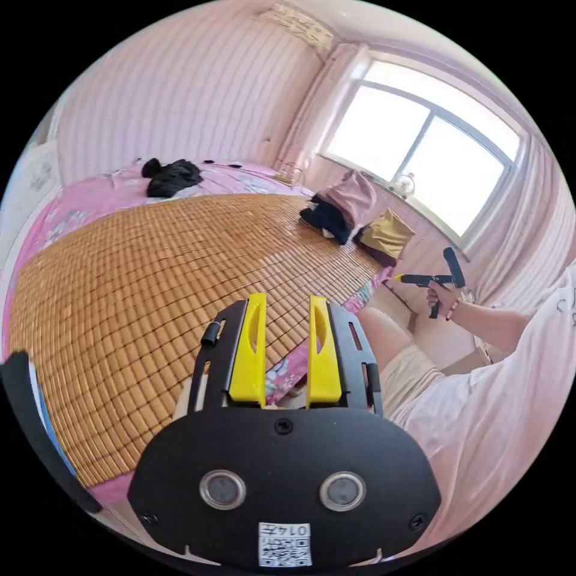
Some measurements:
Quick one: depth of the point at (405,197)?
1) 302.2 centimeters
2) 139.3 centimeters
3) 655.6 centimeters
2)

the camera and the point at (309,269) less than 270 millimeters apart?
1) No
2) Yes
1)

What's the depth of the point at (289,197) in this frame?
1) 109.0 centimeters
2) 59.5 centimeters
1)

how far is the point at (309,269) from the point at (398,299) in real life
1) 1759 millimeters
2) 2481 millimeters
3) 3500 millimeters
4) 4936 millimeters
1)

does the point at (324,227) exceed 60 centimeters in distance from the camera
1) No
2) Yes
2)

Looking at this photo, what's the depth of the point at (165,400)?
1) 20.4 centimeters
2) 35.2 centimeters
1)

